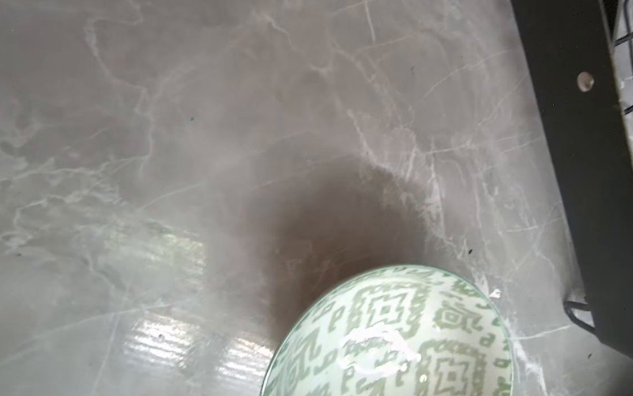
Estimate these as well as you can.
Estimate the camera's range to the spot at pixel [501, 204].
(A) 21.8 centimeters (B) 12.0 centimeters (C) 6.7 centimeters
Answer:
(A)
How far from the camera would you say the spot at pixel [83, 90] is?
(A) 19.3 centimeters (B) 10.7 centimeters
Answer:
(A)
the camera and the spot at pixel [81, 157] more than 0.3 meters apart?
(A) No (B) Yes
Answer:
(A)
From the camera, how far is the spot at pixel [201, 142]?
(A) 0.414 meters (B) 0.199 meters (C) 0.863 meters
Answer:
(B)
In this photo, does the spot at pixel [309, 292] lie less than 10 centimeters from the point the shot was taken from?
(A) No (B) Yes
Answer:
(A)
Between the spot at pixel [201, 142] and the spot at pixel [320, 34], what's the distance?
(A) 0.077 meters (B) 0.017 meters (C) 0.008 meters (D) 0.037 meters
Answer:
(A)
